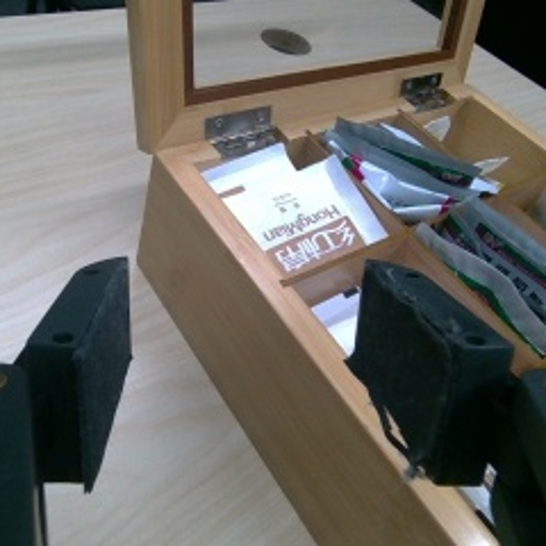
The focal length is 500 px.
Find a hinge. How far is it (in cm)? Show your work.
Pixel: (240, 130)
Opposite edges: (235, 111), (245, 153)
Size in the image = sqrt((245 - 235)^2 + (153 - 111)^2) = 43 px
Actual size: about 2.0 cm
Distance = focal length * actual size / size in the image = 500 * 2.0 / 43 = 23.3 cm
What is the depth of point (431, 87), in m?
0.293
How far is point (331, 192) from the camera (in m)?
0.221
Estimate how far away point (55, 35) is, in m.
0.391
